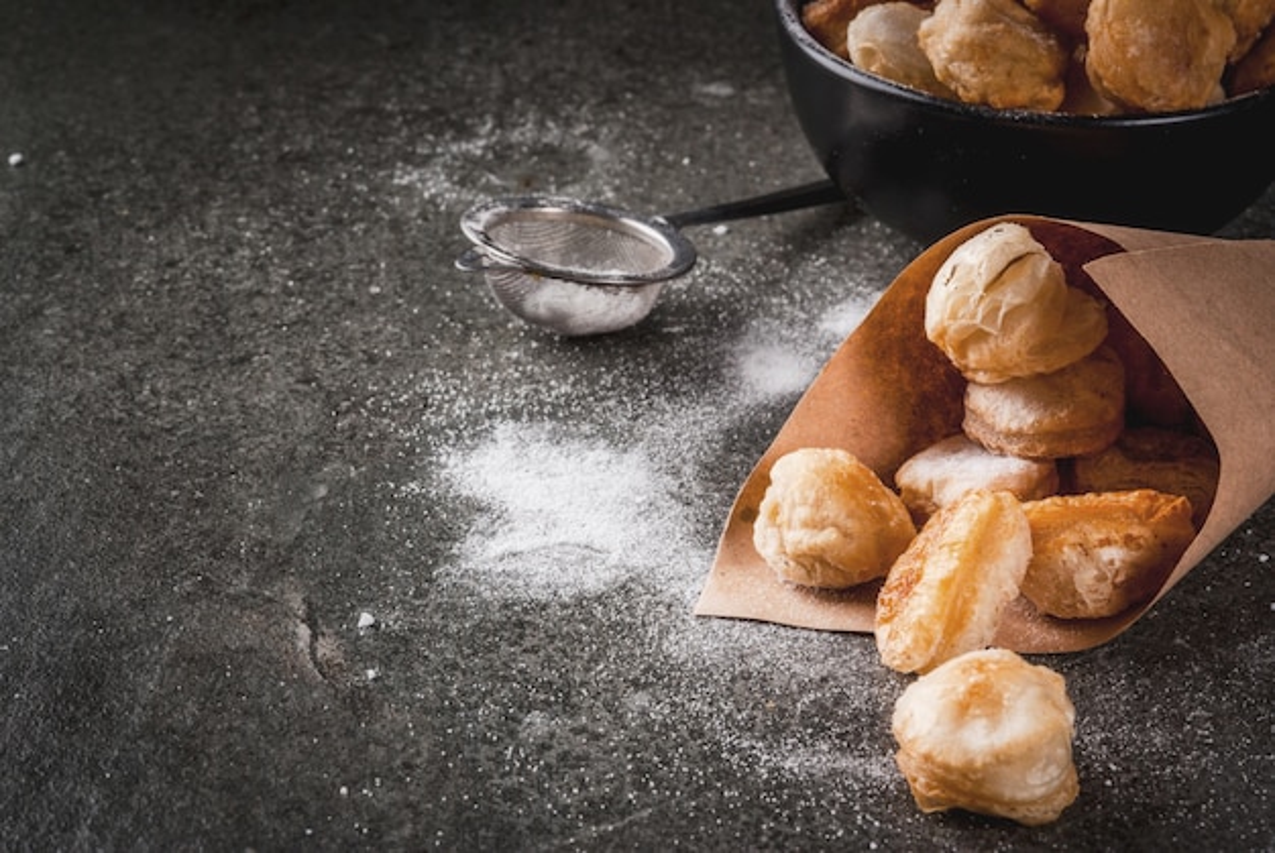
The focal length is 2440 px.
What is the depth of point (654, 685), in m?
0.626
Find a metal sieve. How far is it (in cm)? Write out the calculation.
Pixel: (595, 255)
Endpoints: (461, 267), (844, 198)
Apparent size = √((844 − 461)² + (267 − 198)²) = 389 px
Real size ≈ 12.5 cm
Depth = focal length × real size ÷ apparent size = 2440 × 12.5 ÷ 389 = 78.4 cm
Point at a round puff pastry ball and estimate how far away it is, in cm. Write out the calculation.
Pixel: (1009, 308)
Endpoints: (933, 281), (1102, 338)
Apparent size = √((1102 − 933)² + (338 − 281)²) = 178 px
Real size ≈ 4.7 cm
Depth = focal length × real size ÷ apparent size = 2440 × 4.7 ÷ 178 = 64.4 cm
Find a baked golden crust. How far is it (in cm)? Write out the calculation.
Pixel: (988, 737)
Endpoints: (895, 705), (1074, 768)
Apparent size = √((1074 − 895)² + (768 − 705)²) = 190 px
Real size ≈ 4.5 cm
Depth = focal length × real size ÷ apparent size = 2440 × 4.5 ÷ 190 = 57.8 cm
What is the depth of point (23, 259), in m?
0.833
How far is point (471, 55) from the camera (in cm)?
99.6
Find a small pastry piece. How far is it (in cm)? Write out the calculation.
Pixel: (952, 583)
Endpoints: (891, 668), (1015, 497)
Apparent size = √((1015 − 891)² + (668 − 497)²) = 211 px
Real size ≈ 5.3 cm
Depth = focal length × real size ÷ apparent size = 2440 × 5.3 ÷ 211 = 61.3 cm
